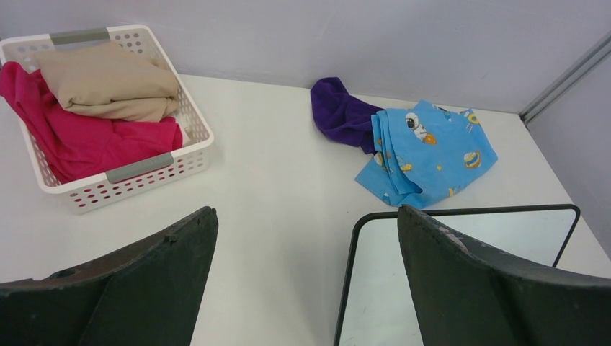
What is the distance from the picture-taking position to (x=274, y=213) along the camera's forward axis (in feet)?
1.620

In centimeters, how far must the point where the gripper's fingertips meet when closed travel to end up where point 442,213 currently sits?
23.5

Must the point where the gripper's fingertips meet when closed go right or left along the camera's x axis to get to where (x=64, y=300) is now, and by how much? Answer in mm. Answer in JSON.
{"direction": "left", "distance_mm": 44}

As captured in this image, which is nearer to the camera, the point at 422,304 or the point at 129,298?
the point at 129,298

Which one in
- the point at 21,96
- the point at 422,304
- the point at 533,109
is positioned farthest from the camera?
the point at 533,109

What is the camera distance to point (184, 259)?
0.362 feet

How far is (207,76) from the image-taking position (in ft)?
2.103

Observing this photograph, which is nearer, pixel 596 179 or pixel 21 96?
pixel 21 96

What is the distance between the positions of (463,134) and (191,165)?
551mm

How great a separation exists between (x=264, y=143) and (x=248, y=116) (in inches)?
2.71

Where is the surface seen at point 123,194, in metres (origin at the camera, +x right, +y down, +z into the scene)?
(-0.263, 0.028, 0.435)

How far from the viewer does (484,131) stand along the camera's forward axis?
750mm

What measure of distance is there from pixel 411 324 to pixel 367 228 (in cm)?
16.8

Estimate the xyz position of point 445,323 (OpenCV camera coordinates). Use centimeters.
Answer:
(4.2, 4.6, 9.6)

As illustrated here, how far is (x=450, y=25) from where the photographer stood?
61.0 cm

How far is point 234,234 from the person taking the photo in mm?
459

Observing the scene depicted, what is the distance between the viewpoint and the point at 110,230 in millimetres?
421

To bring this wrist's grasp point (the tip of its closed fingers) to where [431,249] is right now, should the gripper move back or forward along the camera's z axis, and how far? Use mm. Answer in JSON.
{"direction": "back", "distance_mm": 43}

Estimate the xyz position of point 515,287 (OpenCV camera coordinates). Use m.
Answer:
(0.041, 0.023, 0.062)

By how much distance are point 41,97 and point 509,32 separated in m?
0.826

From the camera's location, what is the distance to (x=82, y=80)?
0.405m

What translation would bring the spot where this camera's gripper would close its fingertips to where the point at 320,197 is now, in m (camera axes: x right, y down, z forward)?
(0.020, 0.022, 0.382)

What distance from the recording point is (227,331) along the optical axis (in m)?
0.387

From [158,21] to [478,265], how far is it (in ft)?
2.044

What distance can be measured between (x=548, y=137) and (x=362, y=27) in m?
0.593

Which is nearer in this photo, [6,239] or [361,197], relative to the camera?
[6,239]

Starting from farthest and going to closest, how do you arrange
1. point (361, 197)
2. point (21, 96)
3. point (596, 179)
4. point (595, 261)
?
1. point (596, 179)
2. point (595, 261)
3. point (361, 197)
4. point (21, 96)
